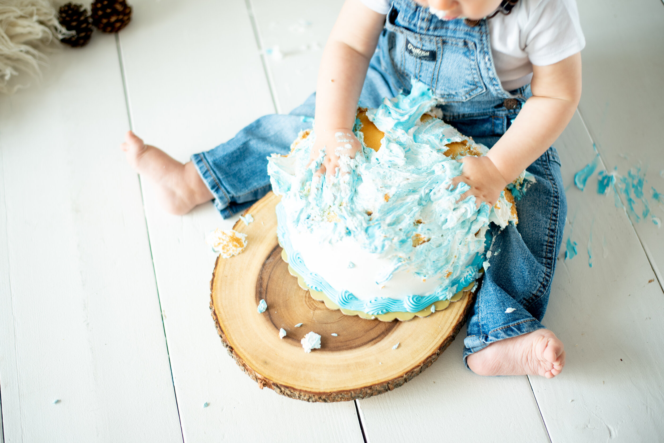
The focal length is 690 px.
width check, the smashed birthday cake vs 100 mm: is it wider
Write 1 for yes and 0 for no.
1
how long is the thing, the cake crumb at (226, 242)
I need it in millimetres. A rough figure will do.
47 mm
Which is closer: the smashed birthday cake, the cake crumb at (226, 242)?
The smashed birthday cake
Tell me the distance between the smashed birthday cake at (389, 211) and the cake crumb at (226, 242). I need it in millimetres. A rough figure will do.
217 mm
